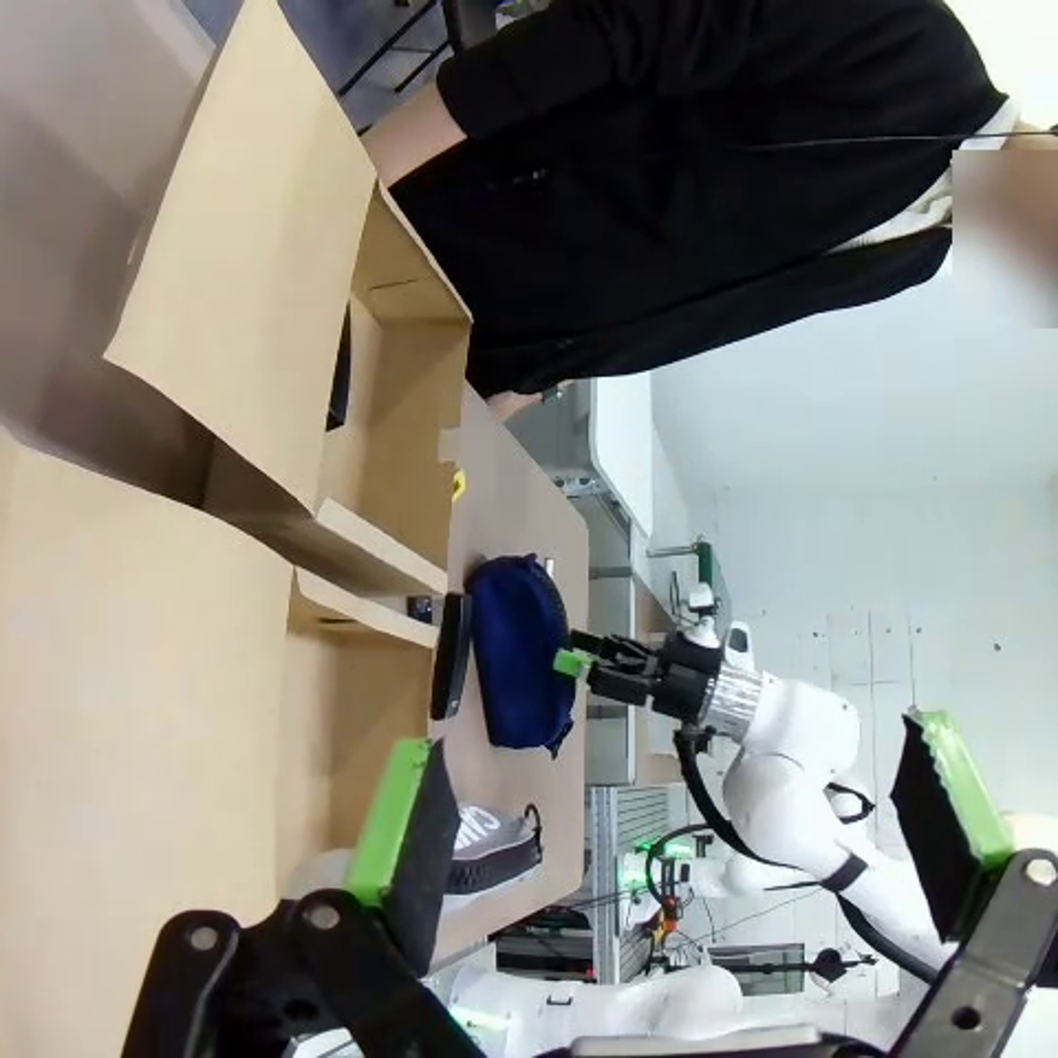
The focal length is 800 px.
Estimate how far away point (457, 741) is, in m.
0.772
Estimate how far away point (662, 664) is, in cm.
83.7
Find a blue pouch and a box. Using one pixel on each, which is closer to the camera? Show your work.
Blue pouch: at (521, 618), depth ≈ 87.9 cm
Box: at (276, 236), depth ≈ 35.5 cm
Depths: 35.5 < 87.9
Answer: box
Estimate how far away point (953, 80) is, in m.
0.621
